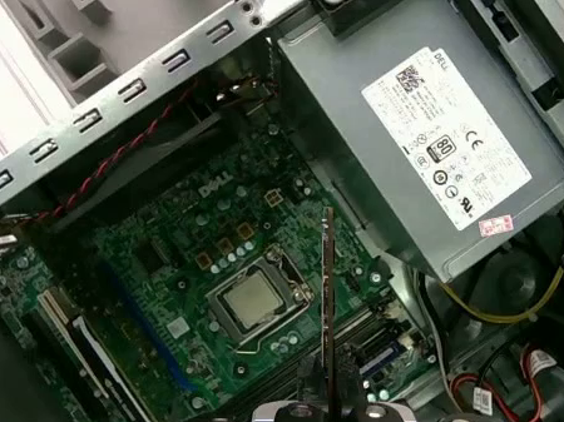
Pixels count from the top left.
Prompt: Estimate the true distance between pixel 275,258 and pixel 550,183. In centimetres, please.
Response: 19.4 cm

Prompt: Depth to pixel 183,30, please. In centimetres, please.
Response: 36.8 cm, roughly.

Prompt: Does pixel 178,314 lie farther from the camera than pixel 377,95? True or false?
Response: true

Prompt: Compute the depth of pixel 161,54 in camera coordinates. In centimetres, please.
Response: Maybe 20.4 cm.

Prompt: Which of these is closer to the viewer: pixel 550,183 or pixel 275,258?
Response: Pixel 550,183 is closer.

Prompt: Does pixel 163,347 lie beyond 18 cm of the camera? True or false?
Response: true

